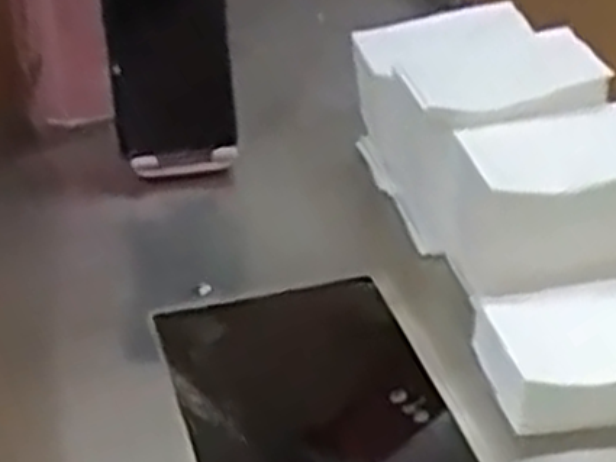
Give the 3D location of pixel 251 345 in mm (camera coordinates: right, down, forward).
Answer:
(-32, 66, 659)

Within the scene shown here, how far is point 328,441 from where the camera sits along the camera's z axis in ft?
2.353

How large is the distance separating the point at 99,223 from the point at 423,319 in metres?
0.218

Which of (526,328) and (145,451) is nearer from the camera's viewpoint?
(526,328)

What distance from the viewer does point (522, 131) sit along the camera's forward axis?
60.1cm

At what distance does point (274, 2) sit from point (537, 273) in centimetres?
49.2

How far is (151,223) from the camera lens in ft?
2.336

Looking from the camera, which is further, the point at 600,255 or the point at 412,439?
the point at 412,439

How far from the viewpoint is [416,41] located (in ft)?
2.285

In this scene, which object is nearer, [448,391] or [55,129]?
[448,391]

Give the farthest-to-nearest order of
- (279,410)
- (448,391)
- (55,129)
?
(55,129) → (279,410) → (448,391)

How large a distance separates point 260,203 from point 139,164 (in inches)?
3.14

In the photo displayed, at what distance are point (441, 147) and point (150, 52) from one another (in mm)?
240

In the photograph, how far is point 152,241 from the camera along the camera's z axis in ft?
2.325

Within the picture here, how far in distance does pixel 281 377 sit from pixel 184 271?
0.091 meters

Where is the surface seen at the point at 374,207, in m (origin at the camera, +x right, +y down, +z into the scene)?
(0.041, -0.014, 0.716)

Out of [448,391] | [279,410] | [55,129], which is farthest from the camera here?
[55,129]

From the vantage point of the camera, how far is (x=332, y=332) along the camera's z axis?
2.170 feet

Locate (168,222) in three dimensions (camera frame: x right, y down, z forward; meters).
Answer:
(-0.087, -0.005, 0.711)

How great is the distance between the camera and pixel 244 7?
39.81 inches

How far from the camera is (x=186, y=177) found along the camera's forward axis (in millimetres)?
734

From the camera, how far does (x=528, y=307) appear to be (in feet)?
1.861
